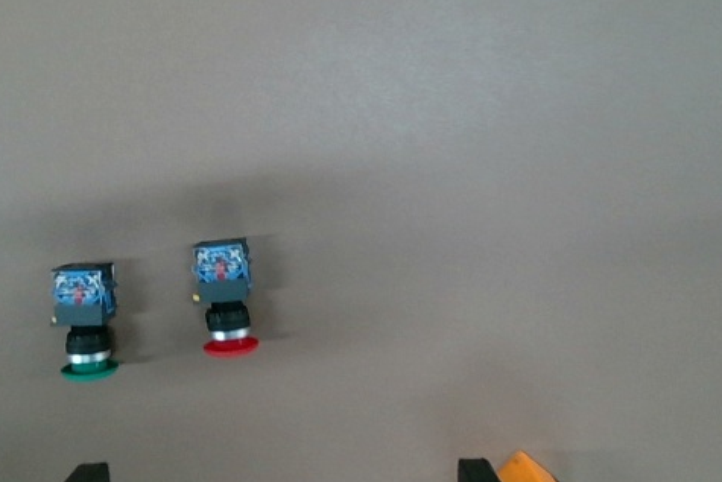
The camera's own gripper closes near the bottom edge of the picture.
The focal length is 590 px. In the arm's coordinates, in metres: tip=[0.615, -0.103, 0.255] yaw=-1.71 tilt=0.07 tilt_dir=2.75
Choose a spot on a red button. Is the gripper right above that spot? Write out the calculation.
Red button: at (225, 294)
Where the gripper would land: (311, 272)
Offset right in the image ≈ -0.058 m
Offset up in the image ≈ -0.008 m
Image right, in the arm's axes = (cos(yaw), sin(yaw)) = (cos(-1.71), sin(-1.71)) = (-0.139, -0.990)
Image up, in the arm's axes = (-sin(yaw), cos(yaw)) = (0.990, -0.139)
Move = offset right * image right + offset up * image up = -0.058 * (-0.139, -0.990) + (-0.008) * (0.990, -0.139) = (0.000, 0.059) m
New position = tip + move = (0.615, -0.103) + (0.000, 0.059) = (0.615, -0.044) m
Length of the move = sqrt(0.000^2 + 0.059^2) = 0.059 m
Lined up (within 0.02 m)? 0.059 >= 0.02, so no
